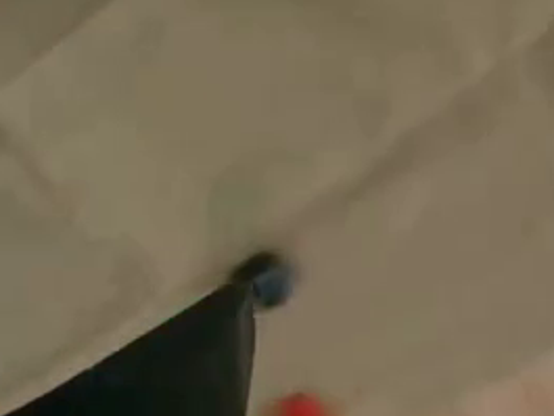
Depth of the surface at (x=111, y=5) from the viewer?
about 28.1 centimetres
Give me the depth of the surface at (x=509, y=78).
about 26.3 centimetres
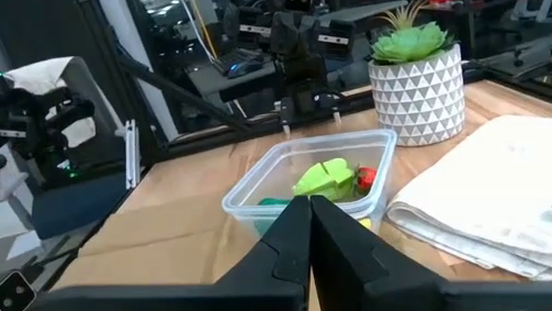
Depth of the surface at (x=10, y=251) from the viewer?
about 272.4 centimetres
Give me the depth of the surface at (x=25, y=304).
about 40.4 centimetres
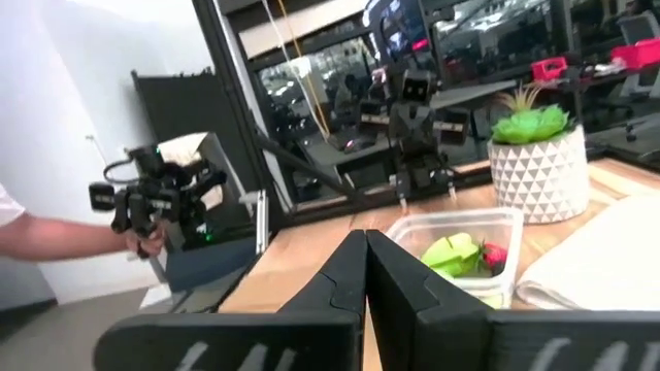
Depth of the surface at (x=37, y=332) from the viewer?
about 286.4 centimetres
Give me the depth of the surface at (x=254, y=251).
about 73.5 centimetres
